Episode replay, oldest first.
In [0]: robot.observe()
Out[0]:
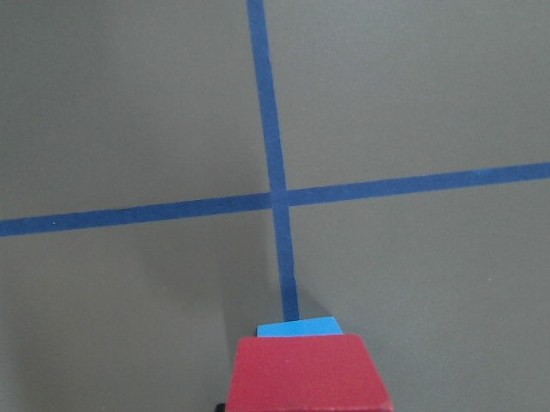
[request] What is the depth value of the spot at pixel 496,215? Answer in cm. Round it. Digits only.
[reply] 25
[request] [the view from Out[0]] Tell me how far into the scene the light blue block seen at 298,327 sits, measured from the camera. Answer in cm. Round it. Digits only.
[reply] 24
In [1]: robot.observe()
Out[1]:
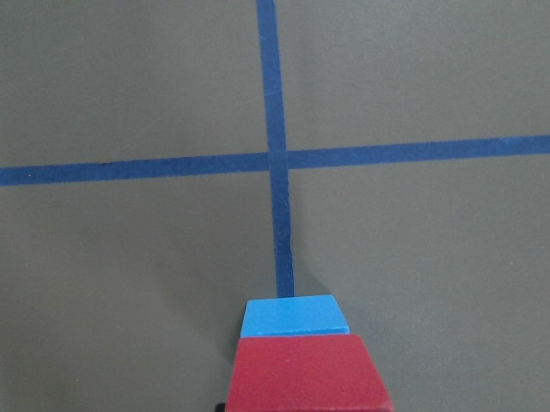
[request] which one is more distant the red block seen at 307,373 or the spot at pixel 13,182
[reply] spot at pixel 13,182
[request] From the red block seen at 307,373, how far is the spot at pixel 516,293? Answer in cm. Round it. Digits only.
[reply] 15
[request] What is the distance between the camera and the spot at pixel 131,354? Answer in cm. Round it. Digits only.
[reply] 23
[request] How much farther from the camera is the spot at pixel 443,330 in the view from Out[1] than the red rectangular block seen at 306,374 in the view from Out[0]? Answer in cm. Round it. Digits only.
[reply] 9
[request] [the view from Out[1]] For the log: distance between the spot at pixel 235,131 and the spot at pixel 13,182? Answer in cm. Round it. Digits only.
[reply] 13
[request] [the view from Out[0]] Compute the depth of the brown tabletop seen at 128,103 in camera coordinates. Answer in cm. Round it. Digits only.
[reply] 24
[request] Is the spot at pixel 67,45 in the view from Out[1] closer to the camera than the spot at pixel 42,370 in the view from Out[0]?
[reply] Yes.
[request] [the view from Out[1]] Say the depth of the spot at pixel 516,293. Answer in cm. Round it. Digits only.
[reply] 23
